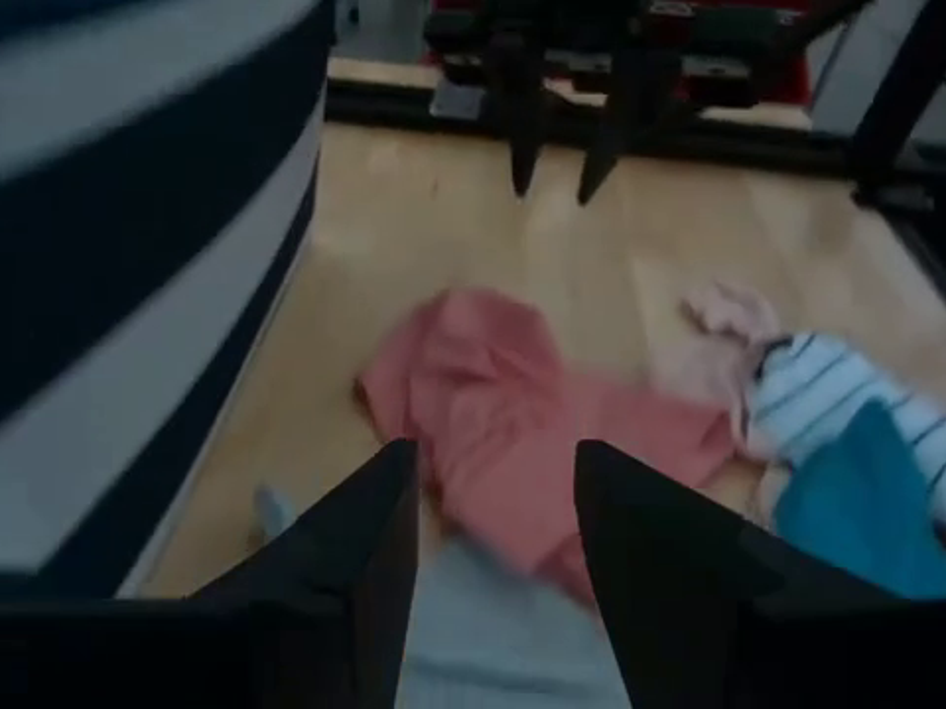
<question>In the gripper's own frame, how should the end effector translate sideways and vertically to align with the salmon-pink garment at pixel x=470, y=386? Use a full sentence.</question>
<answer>The alignment correction needed for the salmon-pink garment at pixel x=470, y=386 in the tool frame is 0.2 inches right and 3.3 inches down.</answer>
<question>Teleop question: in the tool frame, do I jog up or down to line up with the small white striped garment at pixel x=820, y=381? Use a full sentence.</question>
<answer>In gripper coordinates, the vertical direction toward the small white striped garment at pixel x=820, y=381 is down.</answer>
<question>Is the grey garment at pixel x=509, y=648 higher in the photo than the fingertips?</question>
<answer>No.</answer>
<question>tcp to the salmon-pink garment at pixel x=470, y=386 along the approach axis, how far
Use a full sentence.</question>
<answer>The forward distance from the fingertips along the gripper's pointing direction to the salmon-pink garment at pixel x=470, y=386 is 9.6 inches.</answer>
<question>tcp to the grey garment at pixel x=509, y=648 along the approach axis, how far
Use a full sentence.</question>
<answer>The forward distance from the fingertips along the gripper's pointing direction to the grey garment at pixel x=509, y=648 is 5.0 inches.</answer>
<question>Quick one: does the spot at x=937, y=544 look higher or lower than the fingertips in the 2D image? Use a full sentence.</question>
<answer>The spot at x=937, y=544 is lower in the 2D image.</answer>
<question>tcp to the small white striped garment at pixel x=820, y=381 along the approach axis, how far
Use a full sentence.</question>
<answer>The forward distance from the fingertips along the gripper's pointing direction to the small white striped garment at pixel x=820, y=381 is 10.3 inches.</answer>
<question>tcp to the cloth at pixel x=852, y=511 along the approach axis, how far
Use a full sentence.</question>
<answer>The forward distance from the fingertips along the gripper's pointing direction to the cloth at pixel x=852, y=511 is 6.6 inches.</answer>
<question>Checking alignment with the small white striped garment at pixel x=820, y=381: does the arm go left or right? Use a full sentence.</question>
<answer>To center on the small white striped garment at pixel x=820, y=381, the arm must translate right.</answer>
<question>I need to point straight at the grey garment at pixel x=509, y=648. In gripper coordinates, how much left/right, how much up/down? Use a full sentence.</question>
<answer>The alignment correction needed for the grey garment at pixel x=509, y=648 in gripper coordinates is 0.8 inches right and 6.4 inches down.</answer>
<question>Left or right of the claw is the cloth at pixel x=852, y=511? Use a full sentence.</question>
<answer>Compared with the jaws, the cloth at pixel x=852, y=511 is off to the right.</answer>
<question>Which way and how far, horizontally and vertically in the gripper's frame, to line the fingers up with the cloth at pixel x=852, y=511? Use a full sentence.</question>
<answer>To center the cloth at pixel x=852, y=511 on the tool axis, the gripper moves 7.4 inches right and 4.7 inches down.</answer>
